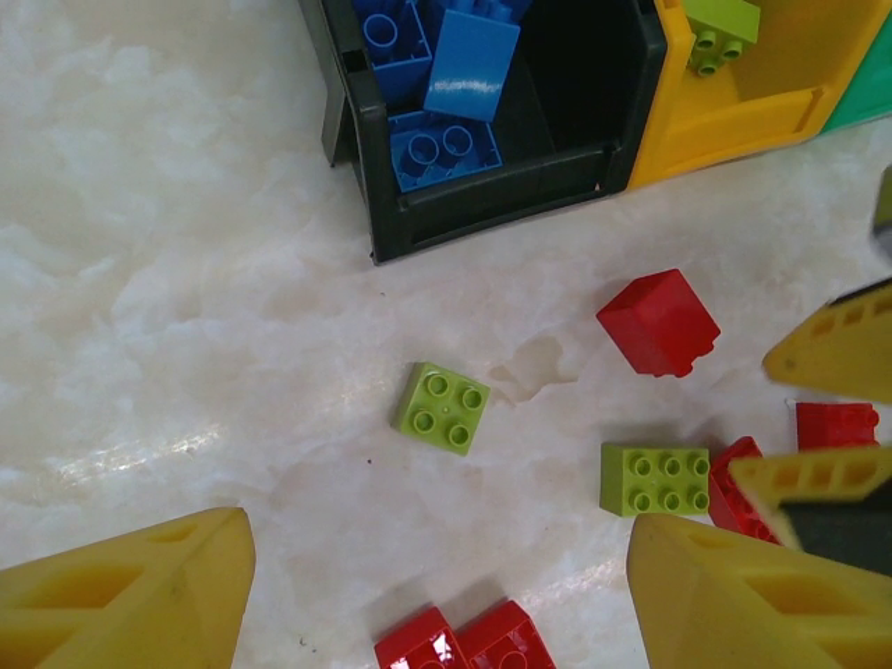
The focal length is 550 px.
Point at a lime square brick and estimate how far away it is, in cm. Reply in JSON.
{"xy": [441, 407], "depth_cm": 23.2}
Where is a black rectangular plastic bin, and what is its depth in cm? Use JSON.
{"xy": [580, 87], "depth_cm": 23.8}
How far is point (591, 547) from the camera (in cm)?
26.6
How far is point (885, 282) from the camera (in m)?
0.215
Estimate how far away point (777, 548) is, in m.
0.076
